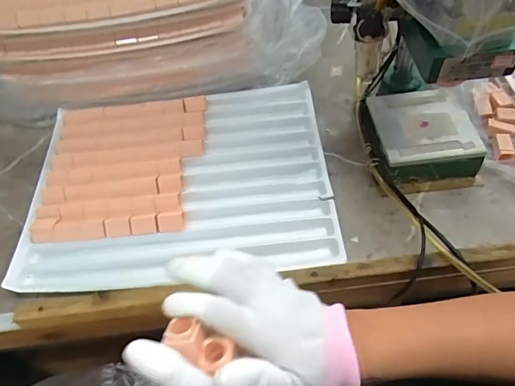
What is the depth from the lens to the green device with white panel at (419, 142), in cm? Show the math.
Opposite edges: (366, 100), (477, 173)
Physical span across the view ~ 17.9 cm
Span in pixels = sqrt((477 - 366)**2 + (173 - 100)**2) = 133 px
Focal length ~ 420 px
Distance from the camera = focal length * physical span / span in pixels = 420 * 17.9 / 133 = 56.5 cm
